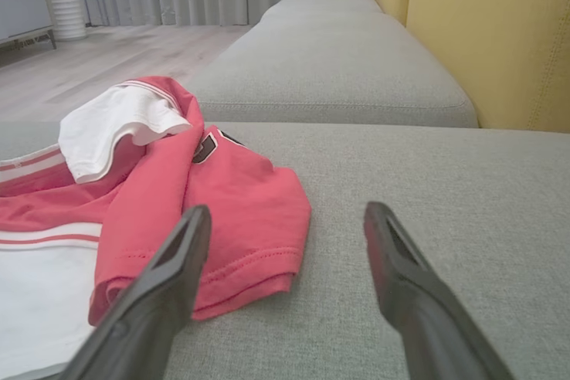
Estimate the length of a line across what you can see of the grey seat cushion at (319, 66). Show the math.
True size ≈ 49.7 cm
Edges: (210, 64), (444, 70)
Size in pixels = sqrt((444 - 210)^2 + (70 - 64)^2) = 234 px
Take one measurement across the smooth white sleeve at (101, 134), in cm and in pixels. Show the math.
True size ≈ 10.3 cm
Edges: (64, 156), (164, 99)
Size in pixels = sqrt((164 - 64)^2 + (156 - 99)^2) = 115 px
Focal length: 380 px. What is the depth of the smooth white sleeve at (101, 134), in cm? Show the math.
Depth = focal length * true size / size in pixels = 380 * 10.3 / 115 = 34.0 cm
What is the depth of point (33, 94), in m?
1.894
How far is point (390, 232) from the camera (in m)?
0.096
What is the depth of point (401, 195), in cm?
30.4
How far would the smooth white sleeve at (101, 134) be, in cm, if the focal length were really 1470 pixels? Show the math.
Depth = focal length * true size / size in pixels = 1470 * 10.3 / 115 = 131.7 cm
